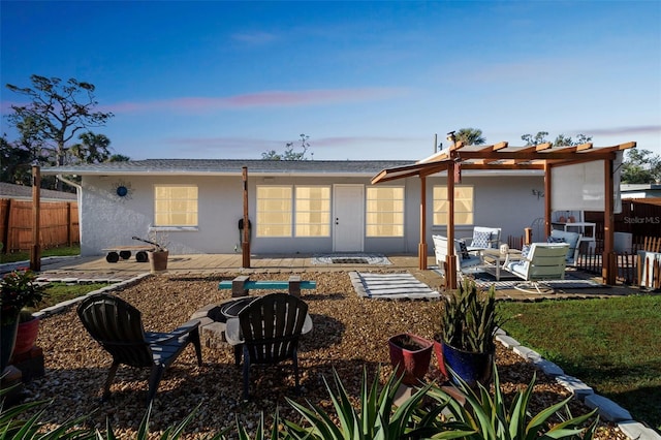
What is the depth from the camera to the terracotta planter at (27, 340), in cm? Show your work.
Edge pixels: (37, 318), (14, 358)
Actual span parallel to the image plane: about 42.8 cm
Span in the image = sqrt((37 - 14)^2 + (358 - 318)^2) = 46 px
Focal length: about 360 px
Depth = focal length * actual span / span in the image = 360 * 42.8 / 46 = 335.0 cm
